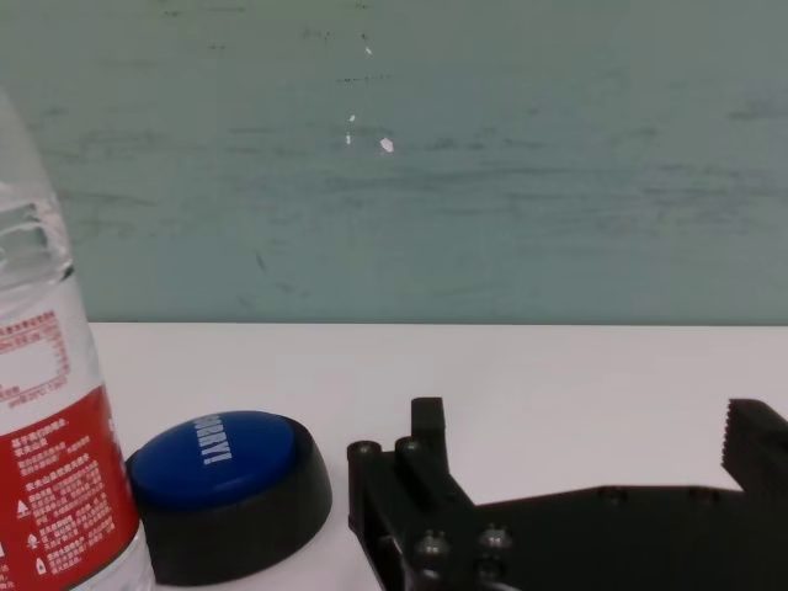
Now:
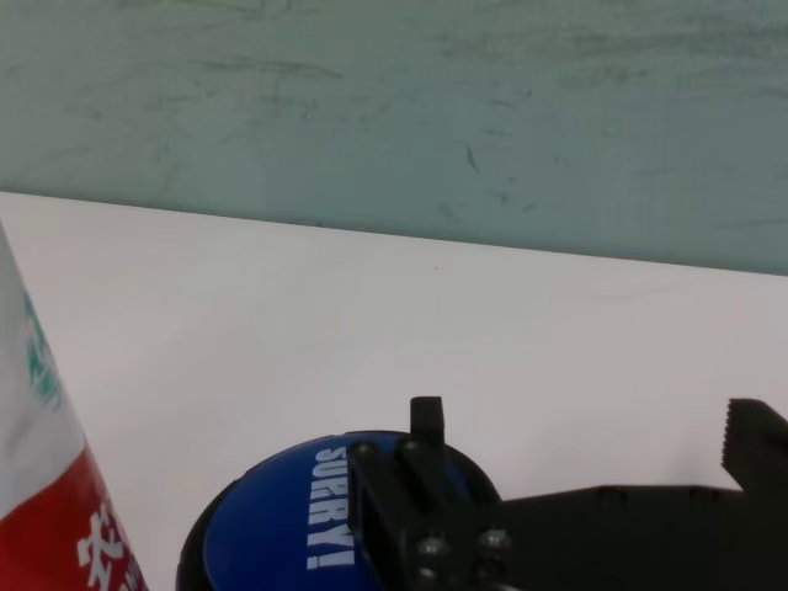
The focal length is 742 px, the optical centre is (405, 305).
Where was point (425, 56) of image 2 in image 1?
[221, 190]
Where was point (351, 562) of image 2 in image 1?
[231, 459]
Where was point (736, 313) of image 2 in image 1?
[442, 347]
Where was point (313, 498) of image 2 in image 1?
[200, 439]
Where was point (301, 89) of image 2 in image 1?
[118, 214]
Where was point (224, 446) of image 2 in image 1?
hidden
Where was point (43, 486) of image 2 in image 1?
[98, 386]
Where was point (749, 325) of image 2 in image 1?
[449, 353]
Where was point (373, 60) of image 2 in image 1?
[180, 193]
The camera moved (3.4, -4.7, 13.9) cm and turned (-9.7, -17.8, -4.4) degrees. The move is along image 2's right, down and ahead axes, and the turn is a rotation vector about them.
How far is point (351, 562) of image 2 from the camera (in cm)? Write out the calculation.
In image 1: (231, 459)
Lens distortion: small
With the camera's turn undone = (231, 459) rotated by (9.7, 17.8, 4.4) degrees = (460, 324)
Shift in y = 324 - 562 = -238 px
Pixels from centre = 324 - 305 = 19 px
Depth = (focal length * move down - pixels from centre * move ahead) / shift = (742 * (-4.7) - 19 * 13.9) / (-238) = (-3487.4 - 264.1) / (-238) = -3751.5 / (-238) = 15.8 cm
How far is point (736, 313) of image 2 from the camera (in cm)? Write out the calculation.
In image 1: (442, 347)
Lens distortion: small
With the camera's turn undone = (442, 347) rotated by (9.7, 17.8, 4.4) degrees = (687, 231)
Shift in y = 231 - 313 = -82 px
Pixels from centre = 231 - 305 = -74 px
Depth = (focal length * move down - pixels from centre * move ahead) / shift = (742 * (-4.7) - (-74) * 13.9) / (-82) = (-3487.4 - (-1028.6)) / (-82) = -2458.8 / (-82) = 30.0 cm
